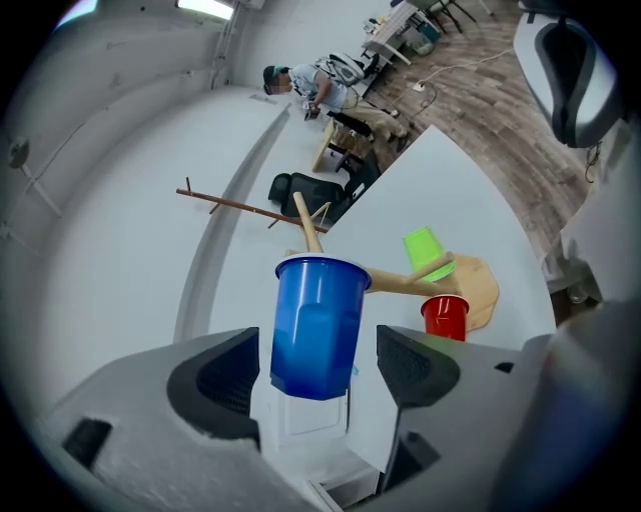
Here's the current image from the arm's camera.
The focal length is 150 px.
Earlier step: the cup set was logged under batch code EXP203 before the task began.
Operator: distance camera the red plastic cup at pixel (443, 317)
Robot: 6.4 inches
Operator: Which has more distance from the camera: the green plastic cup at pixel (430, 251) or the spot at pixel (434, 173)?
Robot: The spot at pixel (434, 173)
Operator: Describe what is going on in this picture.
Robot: A gripper is holding a cup over a white table, where a wooden stand with pegs has more cups on it. In the background, a person in a cap sits in a room with a wood-look floor and a desk.
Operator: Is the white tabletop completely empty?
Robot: No, there are things on it.
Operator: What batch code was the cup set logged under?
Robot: The cup set was logged under batch code EXP203.
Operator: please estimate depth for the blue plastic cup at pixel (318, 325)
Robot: 2.7 inches
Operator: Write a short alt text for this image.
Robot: Wide-angle view of a gripper with colorful cups and a wooden peg stand on a white table.
